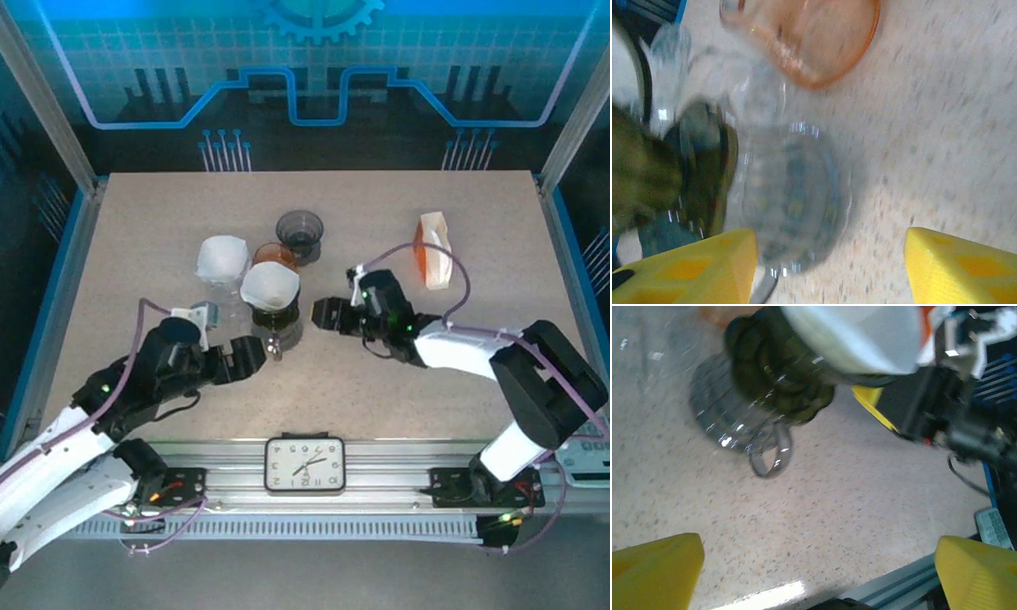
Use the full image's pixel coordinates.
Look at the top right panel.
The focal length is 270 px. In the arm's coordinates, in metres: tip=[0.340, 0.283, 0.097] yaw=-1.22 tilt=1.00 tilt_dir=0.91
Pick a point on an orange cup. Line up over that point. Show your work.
Orange cup: pixel (805, 29)
Where the gripper would land: (920, 238)
Offset right in the picture ~ -0.086 m
Offset up in the picture ~ 0.190 m
Picture right, in the arm's axes = (cos(yaw), sin(yaw)) = (cos(-1.22), sin(-1.22)) = (0.344, -0.939)
Picture up, in the arm's axes = (-sin(yaw), cos(yaw)) = (0.939, 0.344)
Move = offset right * picture right + offset up * picture up = -0.086 * (0.344, -0.939) + 0.190 * (0.939, 0.344) = (0.149, 0.146) m
Target = tip + move = (0.340, 0.283) + (0.149, 0.146) = (0.489, 0.429) m
Distance to move = sqrt(0.149**2 + 0.146**2) = 0.209 m
Lined up to begin with (within 0.02 m)? 0.209 >= 0.02, so no
